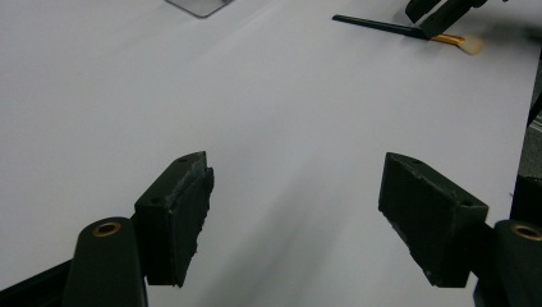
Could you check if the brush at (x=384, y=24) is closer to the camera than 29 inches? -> Yes
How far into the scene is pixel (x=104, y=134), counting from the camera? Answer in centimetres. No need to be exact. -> Roughly 20 centimetres from the viewpoint.
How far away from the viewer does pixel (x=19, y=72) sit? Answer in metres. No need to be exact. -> Around 0.23 metres.
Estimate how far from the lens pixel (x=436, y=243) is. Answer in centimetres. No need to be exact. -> Around 7 centimetres.
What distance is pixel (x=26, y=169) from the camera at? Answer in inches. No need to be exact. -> Maybe 7 inches.
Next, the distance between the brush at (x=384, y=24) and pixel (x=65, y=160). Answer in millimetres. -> approx 324 millimetres
